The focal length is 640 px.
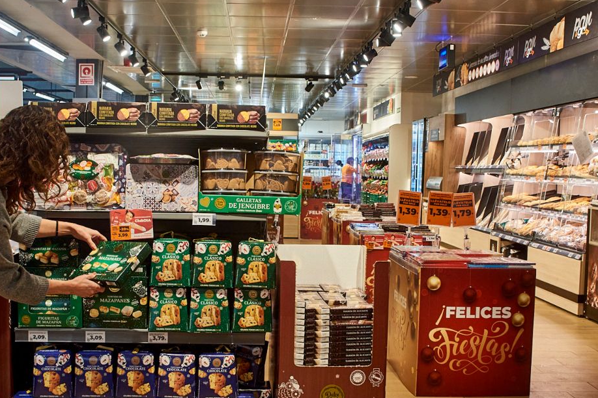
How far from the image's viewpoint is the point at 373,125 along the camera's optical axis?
19108mm

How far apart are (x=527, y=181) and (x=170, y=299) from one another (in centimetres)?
722

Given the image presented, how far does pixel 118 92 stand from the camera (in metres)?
19.7

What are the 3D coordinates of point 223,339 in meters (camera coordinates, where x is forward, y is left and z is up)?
(2.93, 0.35, -0.65)

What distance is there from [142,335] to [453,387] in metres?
2.36

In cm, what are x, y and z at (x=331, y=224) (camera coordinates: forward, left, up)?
(901, -45, -36)

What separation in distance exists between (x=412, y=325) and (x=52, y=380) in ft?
8.07

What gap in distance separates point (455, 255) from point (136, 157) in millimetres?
2437

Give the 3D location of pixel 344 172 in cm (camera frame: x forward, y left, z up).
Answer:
(2185, -151, 90)

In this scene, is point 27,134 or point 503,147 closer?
point 27,134

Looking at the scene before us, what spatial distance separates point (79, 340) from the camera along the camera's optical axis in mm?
2864

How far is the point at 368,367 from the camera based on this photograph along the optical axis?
2.97 metres

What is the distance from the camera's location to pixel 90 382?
2.87 m

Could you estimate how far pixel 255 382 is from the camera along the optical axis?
10.3 ft

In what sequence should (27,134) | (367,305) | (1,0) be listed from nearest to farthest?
(27,134), (367,305), (1,0)

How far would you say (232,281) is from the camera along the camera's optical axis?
293cm

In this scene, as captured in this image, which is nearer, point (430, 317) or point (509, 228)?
point (430, 317)

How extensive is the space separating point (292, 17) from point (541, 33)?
328 cm

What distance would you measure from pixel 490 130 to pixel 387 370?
7.12 metres

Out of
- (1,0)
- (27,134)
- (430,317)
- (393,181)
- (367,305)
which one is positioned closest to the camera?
(27,134)

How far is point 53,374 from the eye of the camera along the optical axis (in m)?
2.85

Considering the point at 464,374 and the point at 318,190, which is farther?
the point at 318,190

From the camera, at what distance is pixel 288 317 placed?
291 centimetres
